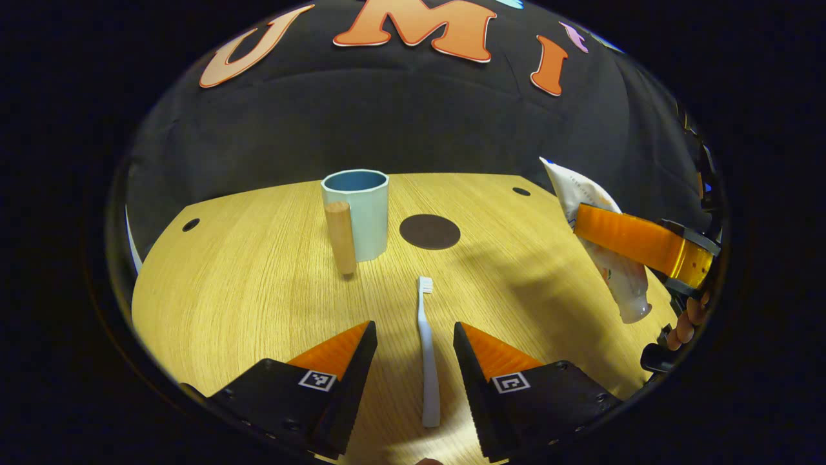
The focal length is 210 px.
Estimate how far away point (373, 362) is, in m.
0.119
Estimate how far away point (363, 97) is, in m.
0.252
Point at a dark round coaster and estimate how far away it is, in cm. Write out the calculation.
Pixel: (430, 232)
Edge pixels: (399, 231), (460, 231)
Span in the image = 460 - 399 = 61 px
Real span: about 7.5 cm
Distance = focal length * real span / span in the image = 210 * 7.5 / 61 = 25.8 cm
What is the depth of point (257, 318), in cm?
12.9
